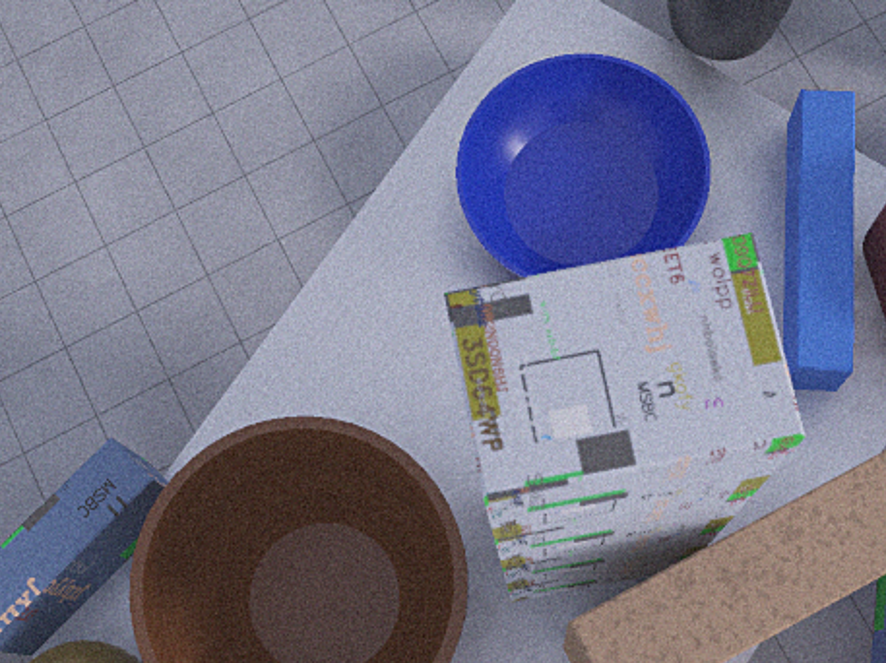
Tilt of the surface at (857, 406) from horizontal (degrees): 0
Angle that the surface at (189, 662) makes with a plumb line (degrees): 16
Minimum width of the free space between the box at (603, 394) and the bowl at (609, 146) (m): 0.059
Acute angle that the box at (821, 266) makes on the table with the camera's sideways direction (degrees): 85
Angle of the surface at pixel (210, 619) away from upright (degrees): 36
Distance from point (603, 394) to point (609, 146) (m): 0.291
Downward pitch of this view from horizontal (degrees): 74
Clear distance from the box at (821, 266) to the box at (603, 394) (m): 0.053
